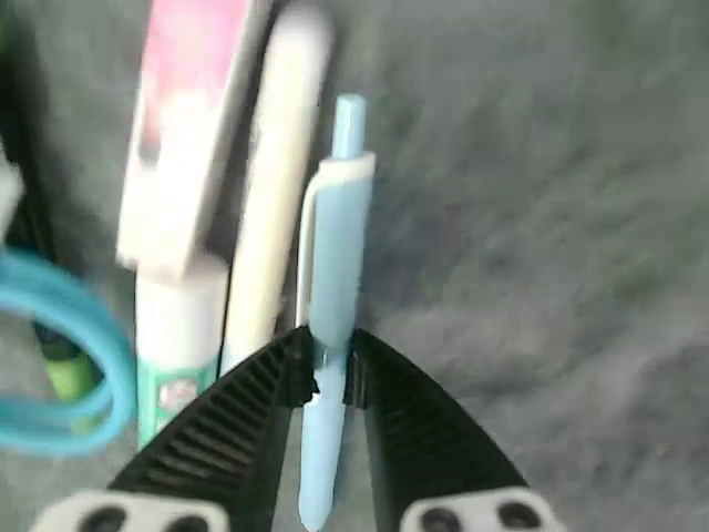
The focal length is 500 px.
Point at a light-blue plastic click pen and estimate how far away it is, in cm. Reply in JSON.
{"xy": [334, 255], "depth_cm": 11.2}
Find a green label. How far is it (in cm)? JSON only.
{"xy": [177, 397], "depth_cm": 12.7}
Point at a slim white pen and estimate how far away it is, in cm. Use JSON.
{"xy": [271, 200], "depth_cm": 11.2}
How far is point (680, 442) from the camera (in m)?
0.148
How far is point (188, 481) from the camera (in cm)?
8.2
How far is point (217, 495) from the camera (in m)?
0.080
